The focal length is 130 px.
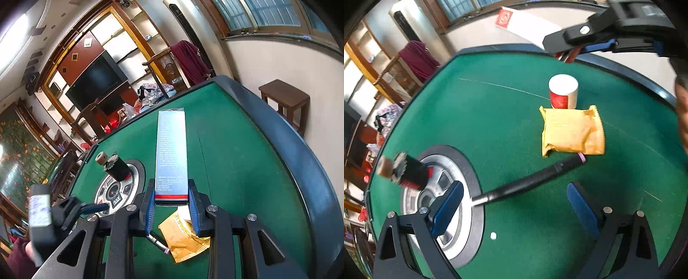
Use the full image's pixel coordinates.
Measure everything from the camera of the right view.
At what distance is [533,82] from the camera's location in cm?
22.3

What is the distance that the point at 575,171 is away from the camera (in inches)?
5.56

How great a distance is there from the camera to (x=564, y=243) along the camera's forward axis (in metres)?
0.11

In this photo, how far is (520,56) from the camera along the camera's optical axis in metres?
0.28

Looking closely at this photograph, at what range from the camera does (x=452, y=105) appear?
0.865 ft

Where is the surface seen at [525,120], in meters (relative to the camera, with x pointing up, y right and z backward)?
(0.035, 0.015, -0.190)

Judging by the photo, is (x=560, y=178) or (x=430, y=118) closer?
(x=560, y=178)

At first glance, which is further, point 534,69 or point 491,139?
point 534,69

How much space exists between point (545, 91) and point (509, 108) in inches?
2.67

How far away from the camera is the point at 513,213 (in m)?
0.14

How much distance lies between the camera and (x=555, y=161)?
153 mm

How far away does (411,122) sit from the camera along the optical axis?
1.005 feet

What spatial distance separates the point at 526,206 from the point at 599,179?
0.09 meters

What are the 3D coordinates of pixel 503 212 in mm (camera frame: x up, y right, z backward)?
(-82, -15, -143)

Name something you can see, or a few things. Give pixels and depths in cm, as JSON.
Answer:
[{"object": "red label", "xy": [559, 101], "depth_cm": 13.9}, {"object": "round metal hub", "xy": [471, 171], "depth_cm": 17.8}, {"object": "small gear", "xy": [410, 171], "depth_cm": 16.0}, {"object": "yellow packet", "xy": [572, 133], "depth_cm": 13.5}, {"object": "green felt table", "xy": [507, 120], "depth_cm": 20.0}]

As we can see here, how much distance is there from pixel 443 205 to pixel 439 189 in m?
0.13

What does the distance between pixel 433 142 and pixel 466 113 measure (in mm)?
93

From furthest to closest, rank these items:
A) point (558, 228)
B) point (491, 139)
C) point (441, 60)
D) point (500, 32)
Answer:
1. point (441, 60)
2. point (500, 32)
3. point (491, 139)
4. point (558, 228)
